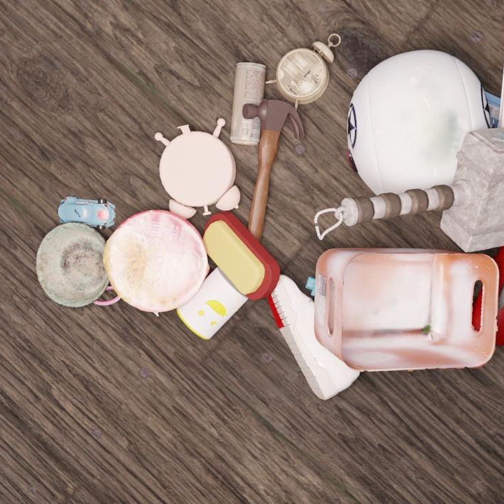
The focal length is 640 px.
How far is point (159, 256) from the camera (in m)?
1.11
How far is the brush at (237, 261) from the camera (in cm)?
111.4
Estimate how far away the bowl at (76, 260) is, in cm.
119.0
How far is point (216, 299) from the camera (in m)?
1.11
